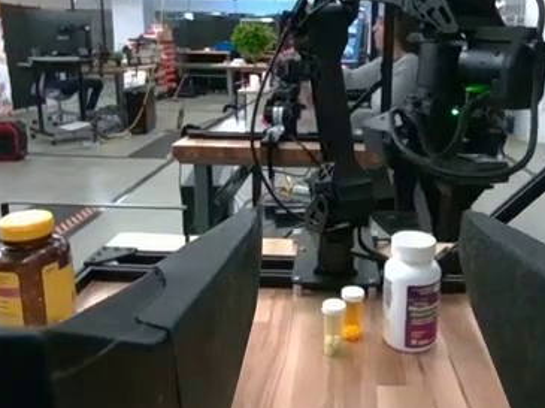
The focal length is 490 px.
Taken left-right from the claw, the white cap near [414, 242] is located 8.6 cm to the right.
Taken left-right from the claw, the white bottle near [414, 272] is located 8.5 cm to the right.
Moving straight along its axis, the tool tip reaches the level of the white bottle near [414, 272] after 35.3 cm.
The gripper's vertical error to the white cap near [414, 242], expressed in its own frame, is 22.3 cm down.
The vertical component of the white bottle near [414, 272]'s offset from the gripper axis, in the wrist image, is 24.9 cm down.
